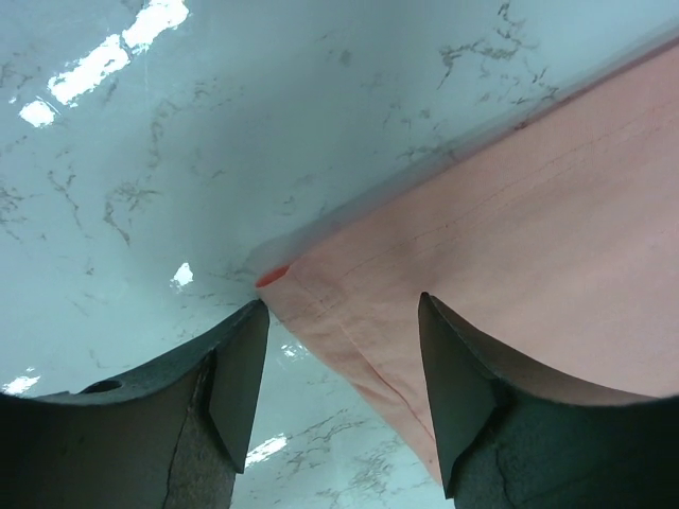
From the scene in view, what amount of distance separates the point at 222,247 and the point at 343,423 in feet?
0.35

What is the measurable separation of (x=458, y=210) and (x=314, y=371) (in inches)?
3.44

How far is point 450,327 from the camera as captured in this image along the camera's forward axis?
0.356 feet

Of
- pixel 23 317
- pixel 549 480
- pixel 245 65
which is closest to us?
pixel 549 480

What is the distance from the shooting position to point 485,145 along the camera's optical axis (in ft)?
0.44

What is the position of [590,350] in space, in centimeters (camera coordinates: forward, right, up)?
(20.2, 12.0, -4.6)

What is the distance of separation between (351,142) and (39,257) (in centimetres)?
10.2

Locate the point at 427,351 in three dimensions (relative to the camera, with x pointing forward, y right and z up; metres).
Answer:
(0.132, 0.026, -0.030)

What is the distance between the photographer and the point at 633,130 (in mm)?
143

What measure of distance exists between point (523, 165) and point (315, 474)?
176mm

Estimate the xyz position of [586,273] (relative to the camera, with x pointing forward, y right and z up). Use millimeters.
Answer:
(174, 102, -7)

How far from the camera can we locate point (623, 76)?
132 millimetres

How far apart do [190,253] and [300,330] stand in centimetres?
5.1

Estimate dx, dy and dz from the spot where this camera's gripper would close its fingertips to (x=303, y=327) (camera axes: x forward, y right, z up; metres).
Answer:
(0.010, -0.014, -0.009)

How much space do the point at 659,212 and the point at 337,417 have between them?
16.1 cm

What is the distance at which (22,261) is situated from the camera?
12.6 cm

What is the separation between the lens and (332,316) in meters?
0.16

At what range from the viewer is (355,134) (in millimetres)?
125

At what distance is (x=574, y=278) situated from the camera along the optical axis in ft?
0.57

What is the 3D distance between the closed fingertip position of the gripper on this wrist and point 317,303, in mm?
10

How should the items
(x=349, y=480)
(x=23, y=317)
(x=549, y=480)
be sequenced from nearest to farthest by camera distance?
1. (x=549, y=480)
2. (x=23, y=317)
3. (x=349, y=480)

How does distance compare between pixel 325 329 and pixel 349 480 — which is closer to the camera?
pixel 325 329

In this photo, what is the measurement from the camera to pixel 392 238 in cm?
14.7

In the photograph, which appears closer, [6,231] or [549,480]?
[549,480]

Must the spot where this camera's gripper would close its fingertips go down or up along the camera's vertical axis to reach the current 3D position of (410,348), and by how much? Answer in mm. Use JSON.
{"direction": "down", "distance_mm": 21}

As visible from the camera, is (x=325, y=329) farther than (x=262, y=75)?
Yes

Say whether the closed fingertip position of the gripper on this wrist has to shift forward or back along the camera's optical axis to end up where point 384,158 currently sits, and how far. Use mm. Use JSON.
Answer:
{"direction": "back", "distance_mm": 18}
